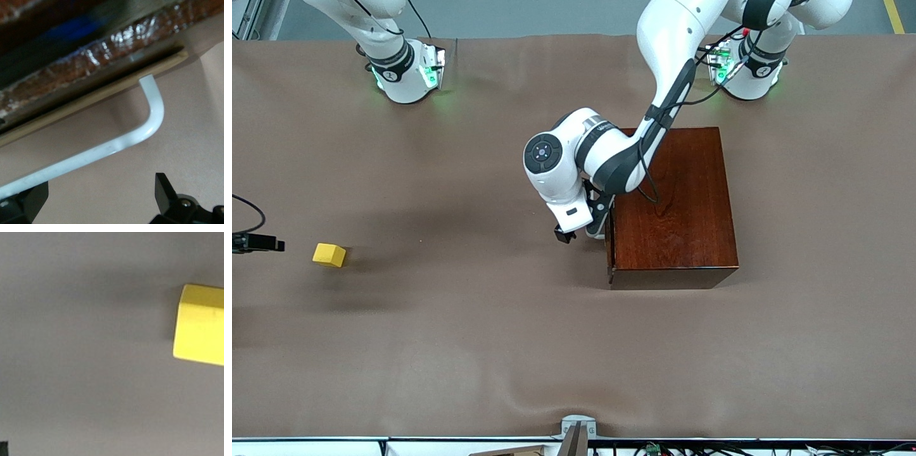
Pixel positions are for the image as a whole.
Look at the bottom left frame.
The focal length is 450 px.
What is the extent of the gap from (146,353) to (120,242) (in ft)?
0.360

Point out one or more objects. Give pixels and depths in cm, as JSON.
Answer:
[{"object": "block", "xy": [209, 327], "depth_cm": 35.2}]

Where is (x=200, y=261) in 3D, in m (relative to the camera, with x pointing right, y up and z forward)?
(0.077, 0.072, 0.381)

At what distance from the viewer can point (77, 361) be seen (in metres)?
0.455

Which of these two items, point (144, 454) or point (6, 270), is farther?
point (144, 454)

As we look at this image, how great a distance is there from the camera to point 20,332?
1.494ft

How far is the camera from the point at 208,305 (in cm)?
35.0

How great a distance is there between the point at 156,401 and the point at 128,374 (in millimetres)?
39

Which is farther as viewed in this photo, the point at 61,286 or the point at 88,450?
the point at 88,450

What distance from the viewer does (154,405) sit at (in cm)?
45.6

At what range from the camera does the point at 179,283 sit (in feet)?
1.295

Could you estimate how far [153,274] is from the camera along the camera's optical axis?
39.7 centimetres

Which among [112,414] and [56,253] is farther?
[112,414]

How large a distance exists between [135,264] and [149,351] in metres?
0.086

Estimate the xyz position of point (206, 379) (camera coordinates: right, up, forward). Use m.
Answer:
(0.091, -0.034, 0.430)

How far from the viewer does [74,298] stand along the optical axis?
1.396ft

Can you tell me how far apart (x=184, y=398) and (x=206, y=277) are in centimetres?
12.7

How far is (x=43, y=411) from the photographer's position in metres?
0.492
